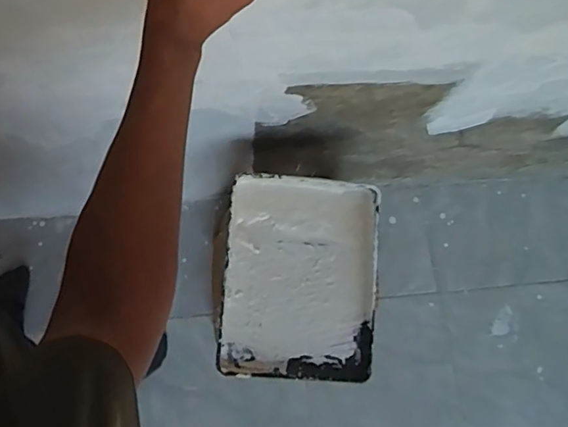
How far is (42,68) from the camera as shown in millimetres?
662

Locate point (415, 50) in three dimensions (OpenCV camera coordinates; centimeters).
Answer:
(18.6, -23.2, 70.0)

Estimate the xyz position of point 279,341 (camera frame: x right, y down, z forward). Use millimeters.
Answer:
(-8, 223, 952)

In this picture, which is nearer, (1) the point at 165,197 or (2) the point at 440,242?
(1) the point at 165,197

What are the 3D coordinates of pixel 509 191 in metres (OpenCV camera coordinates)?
(0.665, -0.071, 1.515)

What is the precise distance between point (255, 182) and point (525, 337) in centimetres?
91.9

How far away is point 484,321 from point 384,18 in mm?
1056

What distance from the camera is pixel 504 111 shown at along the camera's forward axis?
966 millimetres

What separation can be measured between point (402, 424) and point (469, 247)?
498 millimetres

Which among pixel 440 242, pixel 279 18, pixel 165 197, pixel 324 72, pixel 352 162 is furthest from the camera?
pixel 440 242

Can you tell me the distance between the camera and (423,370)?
4.611 ft

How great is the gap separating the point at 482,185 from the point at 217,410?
95.2 cm

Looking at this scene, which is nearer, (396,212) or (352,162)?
(352,162)

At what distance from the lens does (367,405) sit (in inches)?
52.81

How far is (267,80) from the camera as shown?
75.9 centimetres

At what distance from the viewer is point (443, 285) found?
1441 millimetres

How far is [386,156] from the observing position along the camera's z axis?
1193mm

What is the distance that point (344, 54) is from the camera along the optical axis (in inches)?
27.45

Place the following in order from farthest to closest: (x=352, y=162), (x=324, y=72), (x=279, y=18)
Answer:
(x=352, y=162) → (x=324, y=72) → (x=279, y=18)

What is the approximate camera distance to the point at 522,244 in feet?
4.865

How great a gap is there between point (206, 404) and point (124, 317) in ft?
3.284

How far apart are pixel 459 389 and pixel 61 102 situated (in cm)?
118.3
